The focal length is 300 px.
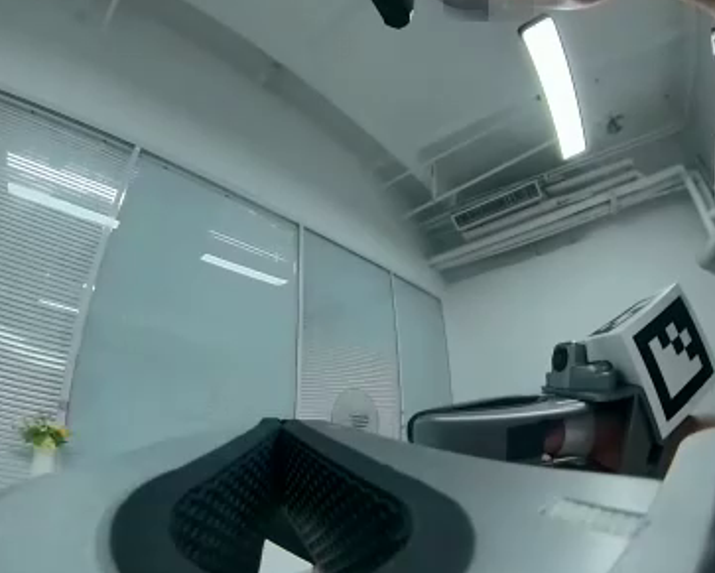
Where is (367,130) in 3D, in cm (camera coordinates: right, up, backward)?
(13.5, 136.4, -249.0)

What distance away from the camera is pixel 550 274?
3.064 metres

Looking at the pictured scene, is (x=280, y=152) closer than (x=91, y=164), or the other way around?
(x=91, y=164)

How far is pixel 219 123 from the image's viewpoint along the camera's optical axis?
5.304ft

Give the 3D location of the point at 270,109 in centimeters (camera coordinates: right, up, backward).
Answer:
(-62.3, 142.2, -207.2)

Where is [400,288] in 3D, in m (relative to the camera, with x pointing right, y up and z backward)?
(0.403, -0.018, -2.827)

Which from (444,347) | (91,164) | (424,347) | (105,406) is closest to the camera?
(105,406)

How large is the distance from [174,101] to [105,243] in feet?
3.450

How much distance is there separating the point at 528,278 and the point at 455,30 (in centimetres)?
244.9

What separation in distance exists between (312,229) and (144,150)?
3.865 ft

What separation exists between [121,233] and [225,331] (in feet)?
2.211

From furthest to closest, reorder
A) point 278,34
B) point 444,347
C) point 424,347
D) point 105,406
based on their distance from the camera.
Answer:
1. point 444,347
2. point 424,347
3. point 278,34
4. point 105,406

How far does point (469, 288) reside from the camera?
11.543ft

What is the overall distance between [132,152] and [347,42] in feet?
5.375

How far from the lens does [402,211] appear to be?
11.128 feet

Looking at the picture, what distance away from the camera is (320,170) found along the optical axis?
7.652 feet

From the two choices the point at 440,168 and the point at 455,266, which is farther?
the point at 455,266

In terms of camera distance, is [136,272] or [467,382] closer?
[136,272]

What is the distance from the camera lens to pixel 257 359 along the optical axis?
4.619 feet

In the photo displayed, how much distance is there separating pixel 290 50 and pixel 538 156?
2.496 meters

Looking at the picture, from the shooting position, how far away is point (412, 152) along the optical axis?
9.059 ft

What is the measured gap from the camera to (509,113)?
2380mm

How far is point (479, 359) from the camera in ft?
10.327
